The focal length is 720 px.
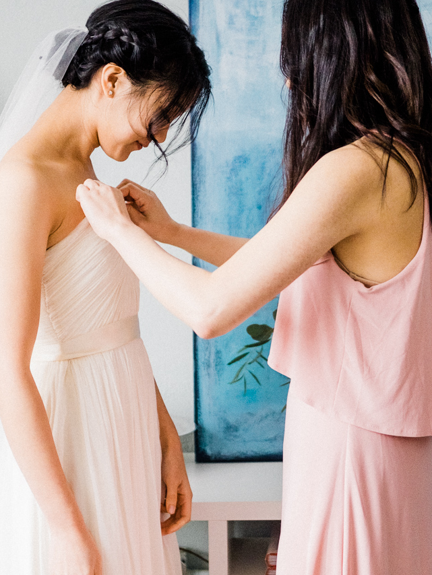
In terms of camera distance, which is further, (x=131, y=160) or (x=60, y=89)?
(x=131, y=160)

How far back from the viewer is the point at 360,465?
3.33 ft

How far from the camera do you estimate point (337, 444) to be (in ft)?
3.37

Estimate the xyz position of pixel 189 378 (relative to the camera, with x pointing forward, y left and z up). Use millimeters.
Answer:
(2088, 78, -262)

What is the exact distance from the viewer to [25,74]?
47.7 inches

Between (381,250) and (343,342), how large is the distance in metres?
0.14

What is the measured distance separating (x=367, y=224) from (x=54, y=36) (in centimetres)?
62

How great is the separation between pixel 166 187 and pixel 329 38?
1105mm

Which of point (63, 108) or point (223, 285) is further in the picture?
point (63, 108)

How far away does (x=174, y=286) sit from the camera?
101 cm

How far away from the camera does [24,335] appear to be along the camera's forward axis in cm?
103

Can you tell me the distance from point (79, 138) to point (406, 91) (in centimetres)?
55

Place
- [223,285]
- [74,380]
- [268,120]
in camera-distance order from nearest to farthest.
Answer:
[223,285]
[74,380]
[268,120]

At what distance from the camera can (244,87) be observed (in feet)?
6.54

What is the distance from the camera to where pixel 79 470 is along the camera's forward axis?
3.75ft

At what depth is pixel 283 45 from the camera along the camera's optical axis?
1.03 metres

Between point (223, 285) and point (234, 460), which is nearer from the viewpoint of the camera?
point (223, 285)

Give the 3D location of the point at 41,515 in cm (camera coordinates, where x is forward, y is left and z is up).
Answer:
(110, 26, -35)

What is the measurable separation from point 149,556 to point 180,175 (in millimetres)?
1132

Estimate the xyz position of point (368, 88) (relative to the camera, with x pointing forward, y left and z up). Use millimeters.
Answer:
(965, -206, 270)

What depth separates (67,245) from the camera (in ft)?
3.73

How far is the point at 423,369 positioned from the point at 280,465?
42.6 inches

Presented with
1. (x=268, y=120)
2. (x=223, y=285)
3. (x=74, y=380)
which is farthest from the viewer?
(x=268, y=120)
